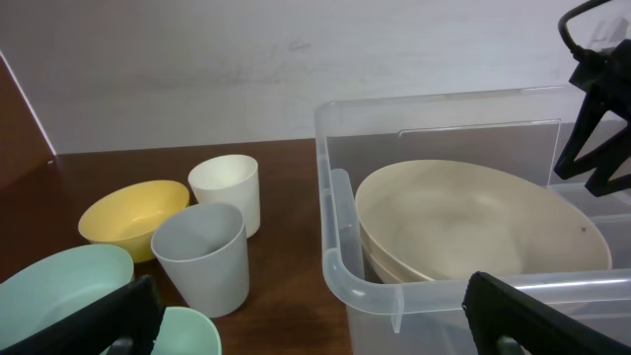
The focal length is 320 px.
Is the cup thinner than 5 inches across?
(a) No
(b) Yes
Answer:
b
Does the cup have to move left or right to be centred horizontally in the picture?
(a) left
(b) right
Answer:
b
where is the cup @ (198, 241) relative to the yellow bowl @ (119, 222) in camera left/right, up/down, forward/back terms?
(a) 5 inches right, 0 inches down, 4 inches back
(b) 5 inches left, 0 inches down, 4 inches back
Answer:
a
